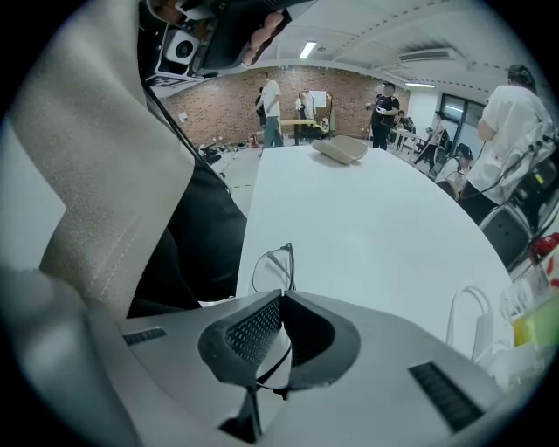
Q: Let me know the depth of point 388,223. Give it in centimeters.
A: 19.5 centimeters
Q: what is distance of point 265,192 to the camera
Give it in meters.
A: 0.283 meters
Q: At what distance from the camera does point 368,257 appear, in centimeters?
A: 15.6 centimeters
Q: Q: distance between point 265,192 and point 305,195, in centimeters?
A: 8.7 centimeters
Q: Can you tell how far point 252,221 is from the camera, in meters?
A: 0.222 meters
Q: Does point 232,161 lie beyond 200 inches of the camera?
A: No
